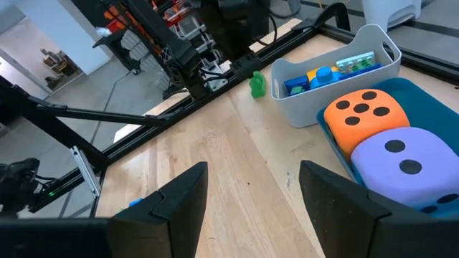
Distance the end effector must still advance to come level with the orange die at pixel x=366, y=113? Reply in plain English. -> The axial distance from the jaws to the orange die at pixel x=366, y=113 is 173 millimeters.
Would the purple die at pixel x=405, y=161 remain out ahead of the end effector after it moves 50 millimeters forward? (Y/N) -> Y.
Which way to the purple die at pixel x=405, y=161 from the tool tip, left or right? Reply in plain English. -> Relative to the gripper, the purple die at pixel x=405, y=161 is on the right.
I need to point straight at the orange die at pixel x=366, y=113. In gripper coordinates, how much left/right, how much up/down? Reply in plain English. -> The alignment correction needed for the orange die at pixel x=366, y=113 in gripper coordinates is 154 millimeters to the right and 23 millimeters down.
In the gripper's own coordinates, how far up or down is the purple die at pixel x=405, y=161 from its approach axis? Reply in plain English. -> The gripper's vertical error to the purple die at pixel x=405, y=161, expressed in its own frame, is 51 millimeters down.
